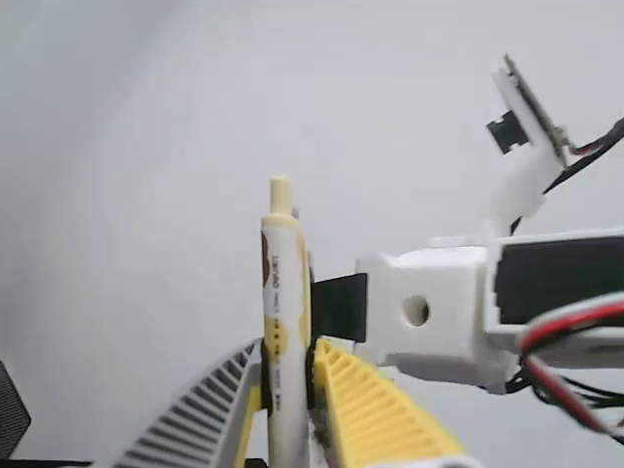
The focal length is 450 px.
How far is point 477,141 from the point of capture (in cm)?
76.8

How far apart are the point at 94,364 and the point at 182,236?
36.1 cm

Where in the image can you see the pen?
(282, 296)

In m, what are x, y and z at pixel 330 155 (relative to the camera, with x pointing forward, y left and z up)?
(0.907, -0.038, 0.157)

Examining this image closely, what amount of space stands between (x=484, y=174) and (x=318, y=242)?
0.310 m

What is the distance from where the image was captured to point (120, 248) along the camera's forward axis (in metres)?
1.146

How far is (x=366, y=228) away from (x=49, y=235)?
99.6 centimetres

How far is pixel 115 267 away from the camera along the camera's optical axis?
1135 mm

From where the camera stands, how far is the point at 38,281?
1276 mm

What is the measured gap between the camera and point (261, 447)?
29.65 inches

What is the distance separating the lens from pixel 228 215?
0.997 meters

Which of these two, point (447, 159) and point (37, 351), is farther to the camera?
point (37, 351)

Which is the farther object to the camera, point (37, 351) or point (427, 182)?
point (37, 351)

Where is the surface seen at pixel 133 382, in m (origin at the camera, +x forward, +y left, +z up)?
(0.966, 0.380, -0.317)

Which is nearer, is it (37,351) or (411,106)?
(411,106)

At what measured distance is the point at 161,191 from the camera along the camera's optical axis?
1132 mm

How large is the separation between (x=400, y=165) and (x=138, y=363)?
68.9cm

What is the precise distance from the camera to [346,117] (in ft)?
3.012
